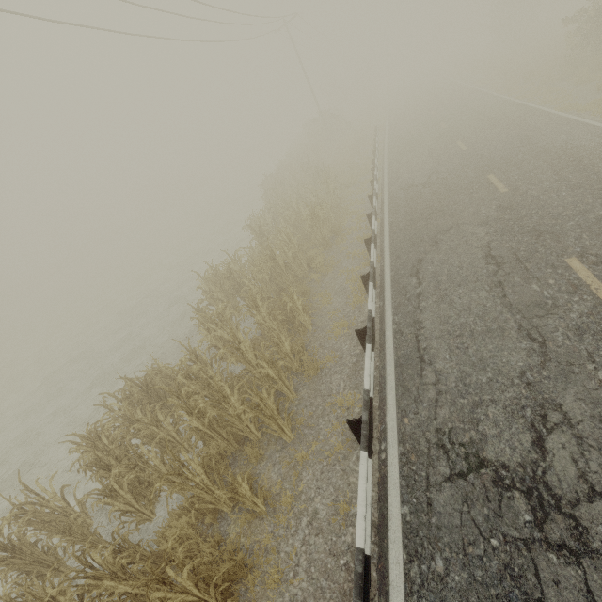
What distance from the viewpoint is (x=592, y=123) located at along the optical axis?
10.5 meters

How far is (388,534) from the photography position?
3.88 metres

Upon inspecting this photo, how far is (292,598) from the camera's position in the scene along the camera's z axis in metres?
3.90

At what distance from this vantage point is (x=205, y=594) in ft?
12.7

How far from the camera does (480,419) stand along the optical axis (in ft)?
14.4

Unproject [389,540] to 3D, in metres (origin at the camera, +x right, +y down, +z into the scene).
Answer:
(1.13, 3.03, 3.81)

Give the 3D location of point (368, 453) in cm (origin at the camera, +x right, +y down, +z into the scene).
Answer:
(92, 209, 411)

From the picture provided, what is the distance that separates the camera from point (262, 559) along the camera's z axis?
4395mm

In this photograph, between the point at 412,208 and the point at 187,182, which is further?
the point at 187,182

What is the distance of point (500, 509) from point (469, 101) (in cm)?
2603

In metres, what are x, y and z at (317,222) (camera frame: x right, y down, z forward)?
(0.64, -3.07, 11.77)

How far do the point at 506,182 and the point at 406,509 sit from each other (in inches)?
392

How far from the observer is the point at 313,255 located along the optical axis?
36.5 feet

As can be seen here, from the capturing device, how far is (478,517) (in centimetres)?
357

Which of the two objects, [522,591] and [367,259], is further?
[367,259]

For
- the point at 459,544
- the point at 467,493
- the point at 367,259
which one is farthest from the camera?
the point at 367,259

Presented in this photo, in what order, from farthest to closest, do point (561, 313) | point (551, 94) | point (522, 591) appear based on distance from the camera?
point (551, 94) → point (561, 313) → point (522, 591)

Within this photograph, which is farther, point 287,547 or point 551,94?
point 551,94

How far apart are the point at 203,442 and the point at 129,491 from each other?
1.60 m

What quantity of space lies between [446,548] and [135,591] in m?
4.18

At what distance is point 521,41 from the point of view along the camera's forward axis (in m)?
32.4
